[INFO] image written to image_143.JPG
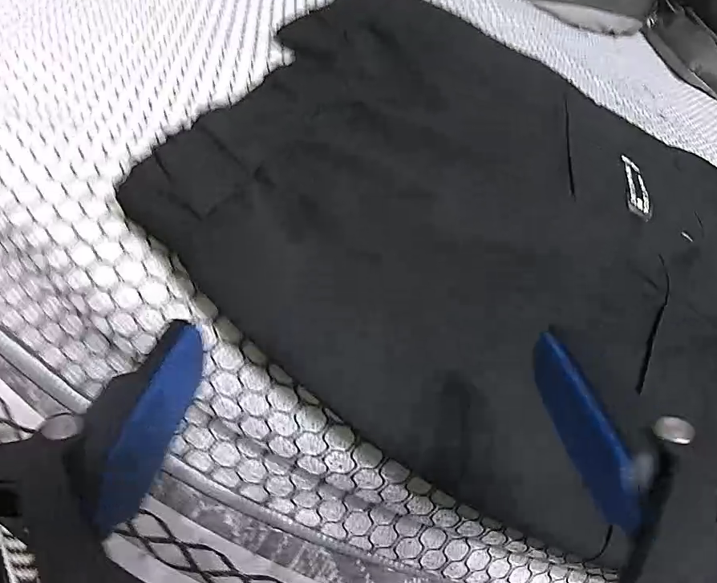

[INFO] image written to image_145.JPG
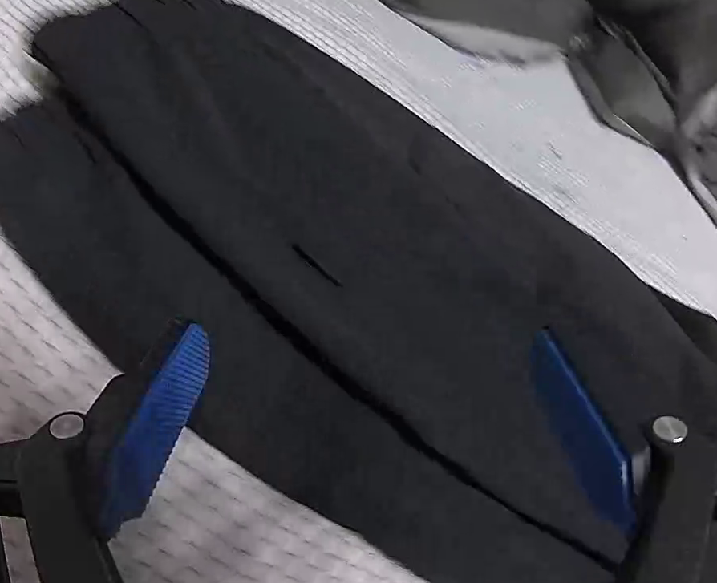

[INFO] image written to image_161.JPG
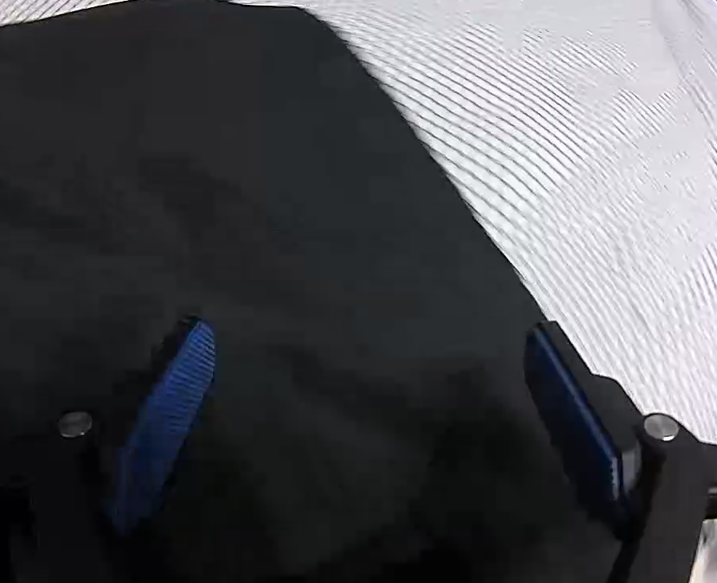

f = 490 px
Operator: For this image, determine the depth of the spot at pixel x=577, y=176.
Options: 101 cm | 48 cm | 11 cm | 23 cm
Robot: 23 cm
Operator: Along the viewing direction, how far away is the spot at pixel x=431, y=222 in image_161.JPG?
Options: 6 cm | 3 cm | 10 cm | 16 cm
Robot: 16 cm
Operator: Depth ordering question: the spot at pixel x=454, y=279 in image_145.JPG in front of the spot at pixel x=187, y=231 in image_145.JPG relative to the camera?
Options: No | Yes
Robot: No
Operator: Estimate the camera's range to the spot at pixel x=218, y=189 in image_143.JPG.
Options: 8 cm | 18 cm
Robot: 18 cm
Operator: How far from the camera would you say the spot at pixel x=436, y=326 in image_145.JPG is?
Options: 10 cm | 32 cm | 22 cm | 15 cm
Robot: 22 cm
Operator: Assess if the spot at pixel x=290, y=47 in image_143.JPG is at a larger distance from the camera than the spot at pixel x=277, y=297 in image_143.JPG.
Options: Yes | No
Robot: Yes
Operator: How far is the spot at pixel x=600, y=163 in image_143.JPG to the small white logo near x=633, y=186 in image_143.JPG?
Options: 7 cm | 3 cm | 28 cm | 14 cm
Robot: 3 cm
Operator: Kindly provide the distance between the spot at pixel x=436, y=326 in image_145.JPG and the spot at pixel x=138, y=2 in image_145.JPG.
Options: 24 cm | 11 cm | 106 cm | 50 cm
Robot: 24 cm
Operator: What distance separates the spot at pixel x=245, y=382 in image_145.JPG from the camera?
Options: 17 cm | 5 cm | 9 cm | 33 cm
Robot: 17 cm
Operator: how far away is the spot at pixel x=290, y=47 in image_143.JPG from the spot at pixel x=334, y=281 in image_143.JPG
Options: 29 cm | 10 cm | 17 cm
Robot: 17 cm
